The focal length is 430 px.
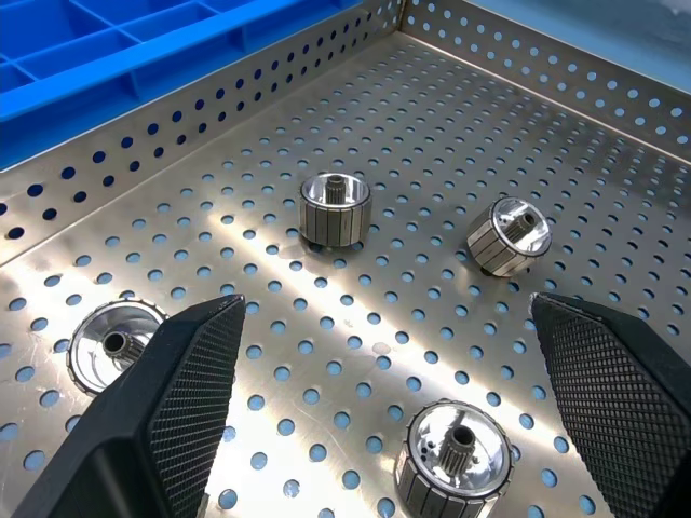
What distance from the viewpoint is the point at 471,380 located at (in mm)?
202

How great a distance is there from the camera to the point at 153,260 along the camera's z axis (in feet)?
0.718

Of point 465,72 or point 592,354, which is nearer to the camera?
point 592,354

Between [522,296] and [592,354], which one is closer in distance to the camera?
[592,354]

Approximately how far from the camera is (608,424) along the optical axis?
7.4 centimetres

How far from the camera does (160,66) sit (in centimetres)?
23.7

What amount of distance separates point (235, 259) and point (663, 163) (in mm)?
338

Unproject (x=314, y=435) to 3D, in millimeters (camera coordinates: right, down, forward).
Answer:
(-10, 74, 177)

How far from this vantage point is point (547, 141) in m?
0.338

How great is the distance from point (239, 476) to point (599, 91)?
0.378 meters

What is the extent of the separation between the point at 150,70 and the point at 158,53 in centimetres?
1.2

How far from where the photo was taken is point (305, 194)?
0.223 m

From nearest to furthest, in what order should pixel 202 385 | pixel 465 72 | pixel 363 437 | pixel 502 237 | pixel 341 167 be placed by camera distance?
pixel 202 385
pixel 363 437
pixel 502 237
pixel 341 167
pixel 465 72

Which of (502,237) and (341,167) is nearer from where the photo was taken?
(502,237)

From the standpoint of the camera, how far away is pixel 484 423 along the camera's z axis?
162 millimetres

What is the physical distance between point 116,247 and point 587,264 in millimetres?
271

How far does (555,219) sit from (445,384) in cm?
15.0

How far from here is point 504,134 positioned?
33.6 cm

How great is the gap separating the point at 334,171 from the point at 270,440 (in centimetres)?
17.1

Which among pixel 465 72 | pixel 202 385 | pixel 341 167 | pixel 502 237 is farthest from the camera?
pixel 465 72

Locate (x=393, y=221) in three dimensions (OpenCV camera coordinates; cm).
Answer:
(3.3, -2.3, 25.9)

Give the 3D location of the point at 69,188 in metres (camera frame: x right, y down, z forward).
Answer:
(-0.136, -0.036, 0.213)

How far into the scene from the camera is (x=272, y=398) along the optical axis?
184 mm
